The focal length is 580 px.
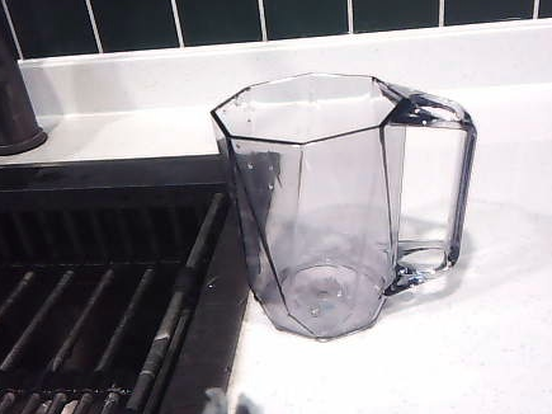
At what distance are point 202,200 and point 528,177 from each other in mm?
217

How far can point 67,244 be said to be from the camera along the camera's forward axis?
0.440 meters

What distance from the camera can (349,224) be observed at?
0.236 metres

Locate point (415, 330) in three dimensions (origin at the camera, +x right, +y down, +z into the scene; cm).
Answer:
(6.3, 5.5, 26.0)

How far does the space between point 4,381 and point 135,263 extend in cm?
12.1

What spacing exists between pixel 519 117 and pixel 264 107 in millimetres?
274

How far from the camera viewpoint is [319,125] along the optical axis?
0.274 meters

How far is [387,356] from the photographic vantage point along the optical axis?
0.249 meters

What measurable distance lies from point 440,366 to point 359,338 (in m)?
0.037

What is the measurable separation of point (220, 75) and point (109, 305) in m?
0.233

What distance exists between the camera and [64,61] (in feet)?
1.769

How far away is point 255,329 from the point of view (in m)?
0.272

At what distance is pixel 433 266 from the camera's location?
11.76 inches

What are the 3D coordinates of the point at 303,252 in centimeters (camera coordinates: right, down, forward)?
(1.2, 1.9, 24.1)

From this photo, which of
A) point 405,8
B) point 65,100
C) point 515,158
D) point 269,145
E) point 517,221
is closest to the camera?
point 269,145

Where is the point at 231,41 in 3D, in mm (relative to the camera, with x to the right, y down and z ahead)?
(-40, -151, 522)

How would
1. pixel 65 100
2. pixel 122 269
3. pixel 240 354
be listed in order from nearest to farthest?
pixel 240 354
pixel 122 269
pixel 65 100

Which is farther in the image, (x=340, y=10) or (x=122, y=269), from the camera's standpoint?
(x=340, y=10)

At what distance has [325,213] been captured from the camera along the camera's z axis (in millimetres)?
232

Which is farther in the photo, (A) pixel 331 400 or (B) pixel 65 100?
(B) pixel 65 100

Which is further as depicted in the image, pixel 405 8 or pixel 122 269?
pixel 405 8

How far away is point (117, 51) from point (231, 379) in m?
0.386

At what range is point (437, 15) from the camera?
1.615 ft
